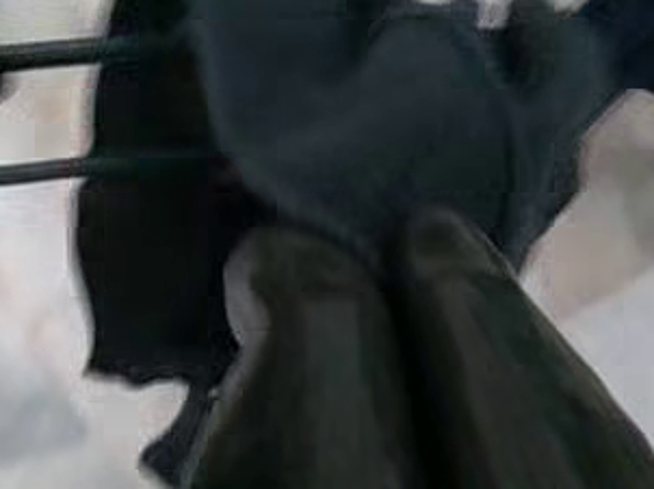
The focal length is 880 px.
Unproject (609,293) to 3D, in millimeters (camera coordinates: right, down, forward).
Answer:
(309, 54, 976)

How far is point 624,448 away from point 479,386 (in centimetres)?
1.1

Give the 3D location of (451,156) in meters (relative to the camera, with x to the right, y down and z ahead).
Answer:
(0.016, -0.012, 0.116)

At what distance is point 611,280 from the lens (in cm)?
98.2

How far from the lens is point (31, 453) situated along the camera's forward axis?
84.4cm

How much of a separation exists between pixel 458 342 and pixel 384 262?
1.8 centimetres

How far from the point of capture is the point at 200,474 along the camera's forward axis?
0.068 metres

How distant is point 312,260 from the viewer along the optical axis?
0.080 m

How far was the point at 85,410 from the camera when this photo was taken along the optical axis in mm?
866

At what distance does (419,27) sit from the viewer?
0.127m

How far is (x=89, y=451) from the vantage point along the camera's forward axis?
85.0 centimetres

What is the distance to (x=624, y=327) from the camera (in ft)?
3.155

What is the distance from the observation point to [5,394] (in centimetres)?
86.5

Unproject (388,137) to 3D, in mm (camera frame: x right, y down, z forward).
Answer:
(8, -14, 111)
